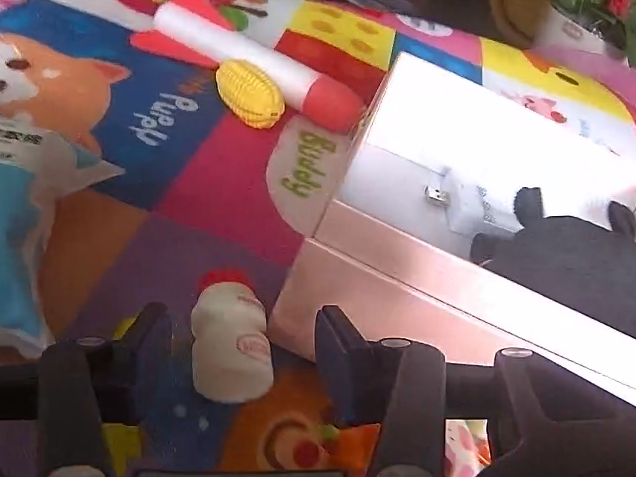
1. If the goal is to get the black plush farther from the photo's vertical midline, should I tap its right or left side?
A: right B: left
B
2. Quick one: tapping the black plush to move it farther from the small white bottle seen at (233, 350). left or right side, as seen in the image?
A: left B: right
A
